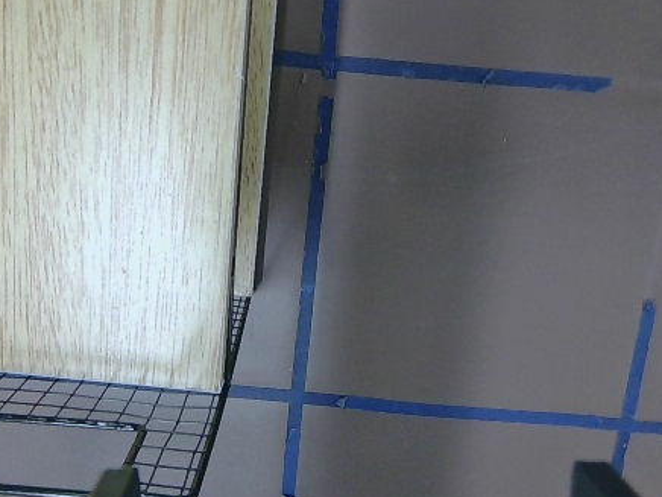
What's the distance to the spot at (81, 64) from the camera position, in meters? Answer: About 0.286 meters.
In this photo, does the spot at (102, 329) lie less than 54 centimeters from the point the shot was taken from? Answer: Yes.
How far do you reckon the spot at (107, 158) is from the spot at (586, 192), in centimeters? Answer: About 32.6 centimeters.
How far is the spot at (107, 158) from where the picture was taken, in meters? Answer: About 0.300 meters.
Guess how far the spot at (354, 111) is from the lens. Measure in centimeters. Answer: About 46.4 centimeters.
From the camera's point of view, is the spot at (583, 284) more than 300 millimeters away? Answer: Yes.
